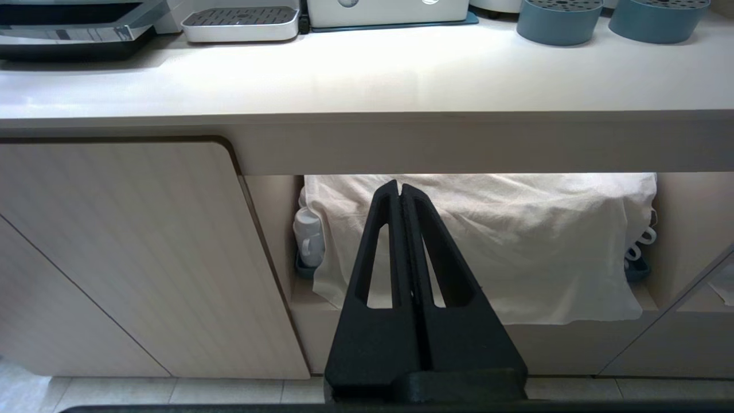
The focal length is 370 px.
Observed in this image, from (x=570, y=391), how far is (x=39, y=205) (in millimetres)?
1319

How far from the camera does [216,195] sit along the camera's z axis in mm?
556

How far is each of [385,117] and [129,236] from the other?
485 mm

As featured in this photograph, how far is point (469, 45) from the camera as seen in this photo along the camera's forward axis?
0.60 metres

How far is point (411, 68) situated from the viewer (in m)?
0.54

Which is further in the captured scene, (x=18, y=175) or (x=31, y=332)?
(x=31, y=332)

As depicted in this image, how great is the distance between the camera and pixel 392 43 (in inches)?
24.01

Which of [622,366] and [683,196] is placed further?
[622,366]

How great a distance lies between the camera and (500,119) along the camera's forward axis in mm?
456

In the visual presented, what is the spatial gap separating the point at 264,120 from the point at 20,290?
0.74 metres

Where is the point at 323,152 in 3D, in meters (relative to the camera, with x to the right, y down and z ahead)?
(-0.060, -0.079, 0.505)

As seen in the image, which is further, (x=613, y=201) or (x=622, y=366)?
(x=622, y=366)

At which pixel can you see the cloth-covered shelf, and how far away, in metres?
[487,240], 0.784 metres

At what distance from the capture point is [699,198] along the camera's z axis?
2.305 ft

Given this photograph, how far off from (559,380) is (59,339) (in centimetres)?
137.0

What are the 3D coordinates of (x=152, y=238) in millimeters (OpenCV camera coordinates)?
(-368, 49, 632)

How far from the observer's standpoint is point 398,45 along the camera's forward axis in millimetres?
601

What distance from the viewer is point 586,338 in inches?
35.65
